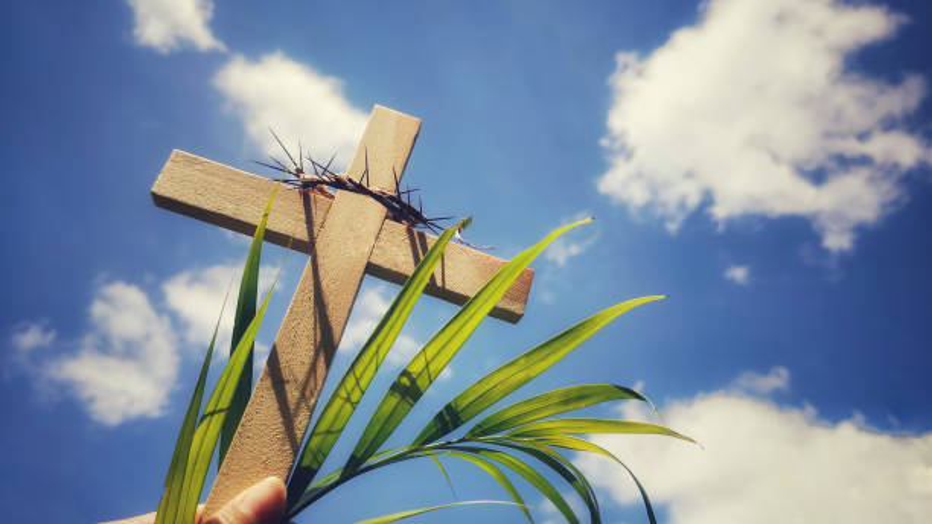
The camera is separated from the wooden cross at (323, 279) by 31 centimetres.
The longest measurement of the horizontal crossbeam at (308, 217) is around 22 centimetres.
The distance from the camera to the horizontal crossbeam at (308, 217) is 33 centimetres.
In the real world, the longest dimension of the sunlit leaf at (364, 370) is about 15 centimetres.
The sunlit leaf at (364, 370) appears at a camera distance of 26 centimetres.
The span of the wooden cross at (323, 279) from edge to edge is 21 centimetres.
